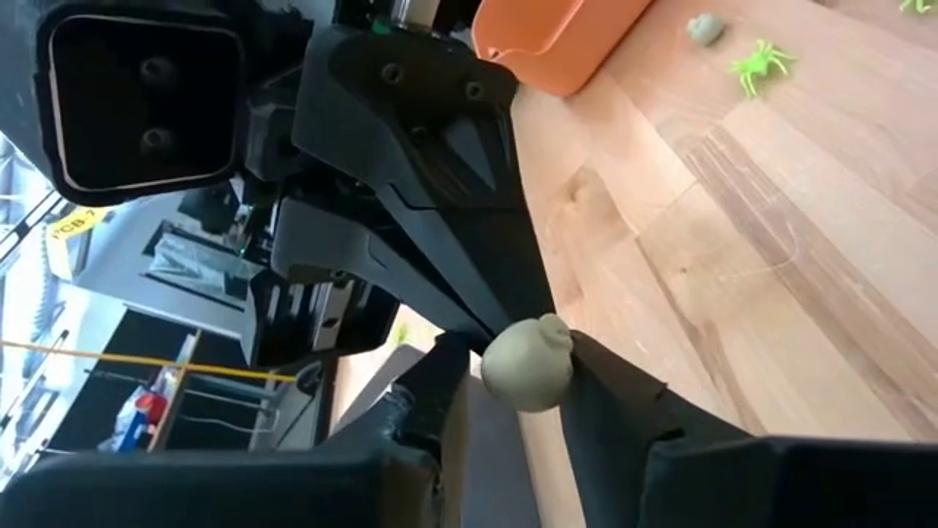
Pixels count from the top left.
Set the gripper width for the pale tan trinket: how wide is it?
1.8cm
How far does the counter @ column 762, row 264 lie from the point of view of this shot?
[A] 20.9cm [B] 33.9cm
[A]
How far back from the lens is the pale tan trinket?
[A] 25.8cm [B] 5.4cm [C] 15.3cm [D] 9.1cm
[D]
